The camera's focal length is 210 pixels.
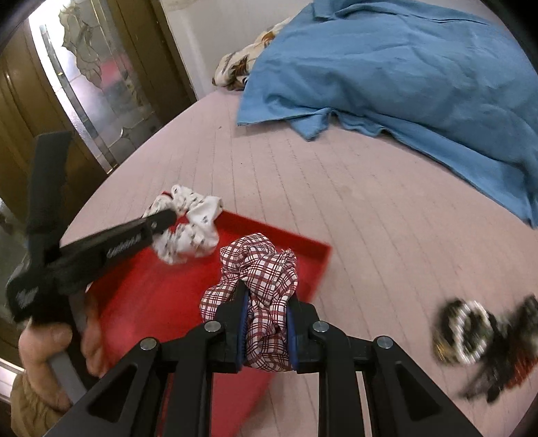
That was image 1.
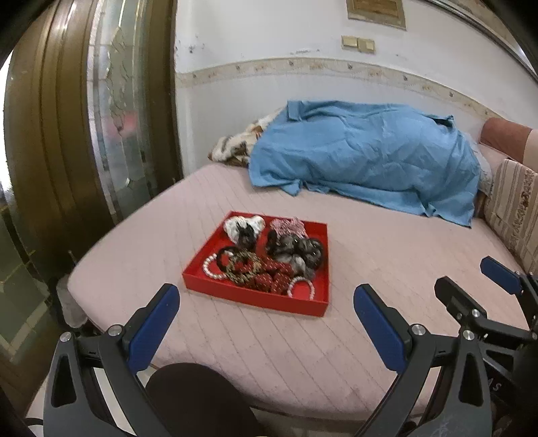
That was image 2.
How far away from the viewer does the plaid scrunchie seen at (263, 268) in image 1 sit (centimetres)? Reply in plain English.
11.0 cm from the camera.
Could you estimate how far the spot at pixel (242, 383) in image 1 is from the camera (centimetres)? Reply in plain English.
14.1 cm, roughly.
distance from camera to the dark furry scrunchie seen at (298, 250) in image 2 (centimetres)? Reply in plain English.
Maybe 36.5 cm.
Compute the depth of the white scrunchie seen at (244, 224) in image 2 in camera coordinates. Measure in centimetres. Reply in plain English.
About 43.1 cm.
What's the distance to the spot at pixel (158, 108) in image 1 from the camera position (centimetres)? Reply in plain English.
It's 80.1 cm away.
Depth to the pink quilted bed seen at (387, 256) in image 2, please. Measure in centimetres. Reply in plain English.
The depth is 41.8 cm.
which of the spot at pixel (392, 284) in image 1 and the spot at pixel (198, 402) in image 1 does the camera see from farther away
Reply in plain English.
the spot at pixel (392, 284) in image 1
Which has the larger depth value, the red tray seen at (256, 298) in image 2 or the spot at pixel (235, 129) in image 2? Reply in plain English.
That's the spot at pixel (235, 129) in image 2.
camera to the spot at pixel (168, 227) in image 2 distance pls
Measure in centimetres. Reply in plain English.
I'd say 50.5 cm.
